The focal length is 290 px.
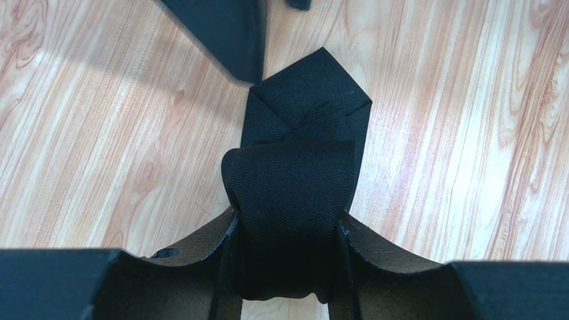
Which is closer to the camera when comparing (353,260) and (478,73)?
(353,260)

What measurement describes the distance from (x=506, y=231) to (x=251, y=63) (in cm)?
16.1

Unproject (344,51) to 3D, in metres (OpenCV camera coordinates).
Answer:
(0.033, -0.065, 0.168)

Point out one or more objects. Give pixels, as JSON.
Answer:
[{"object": "black tie", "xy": [294, 193]}]

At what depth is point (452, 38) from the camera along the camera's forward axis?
0.168m

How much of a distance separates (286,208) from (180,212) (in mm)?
79

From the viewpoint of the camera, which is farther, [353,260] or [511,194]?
[511,194]

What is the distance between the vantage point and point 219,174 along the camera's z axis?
0.162 m

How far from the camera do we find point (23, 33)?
0.561 feet

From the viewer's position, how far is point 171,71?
0.168 m

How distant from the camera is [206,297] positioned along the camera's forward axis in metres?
0.062

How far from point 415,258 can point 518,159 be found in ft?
0.445

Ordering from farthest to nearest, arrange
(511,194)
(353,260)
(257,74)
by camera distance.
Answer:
(511,194) > (257,74) > (353,260)

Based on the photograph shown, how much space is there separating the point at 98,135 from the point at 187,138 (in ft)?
0.171

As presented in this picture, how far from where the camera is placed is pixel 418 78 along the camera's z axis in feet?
0.544

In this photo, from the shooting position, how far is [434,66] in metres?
0.167

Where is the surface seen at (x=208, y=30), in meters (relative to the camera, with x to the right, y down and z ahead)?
(-0.027, -0.045, 0.098)

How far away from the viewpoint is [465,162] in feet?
0.528
